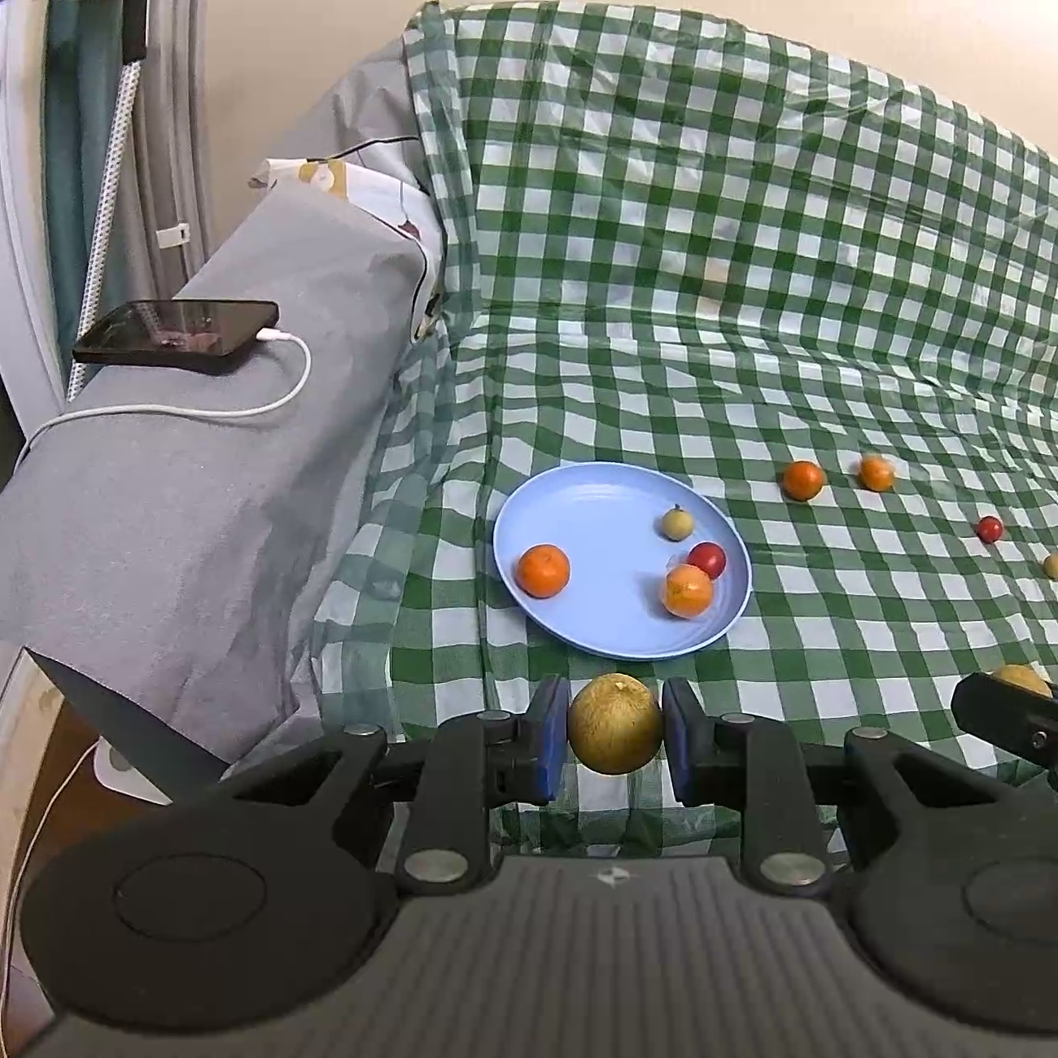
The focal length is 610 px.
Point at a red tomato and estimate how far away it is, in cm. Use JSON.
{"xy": [705, 556], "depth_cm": 46.0}
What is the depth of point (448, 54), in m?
0.519
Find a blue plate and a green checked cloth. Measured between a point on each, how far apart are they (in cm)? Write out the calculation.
Blue plate: at (601, 512), depth: about 49.6 cm
Green checked cloth: at (727, 251), depth: about 71.0 cm
Difference across the image: about 38.3 cm
Depth difference = 71.0 - 49.6 = 21.4 cm
Straight-line distance = sqrt(difference across the image^2 + depth difference^2) = sqrt(38.3^2 + 21.4^2) = 43.9 cm
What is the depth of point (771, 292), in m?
0.748
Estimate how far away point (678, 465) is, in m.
0.573
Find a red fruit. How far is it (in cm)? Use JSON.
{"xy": [990, 526], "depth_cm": 57.0}
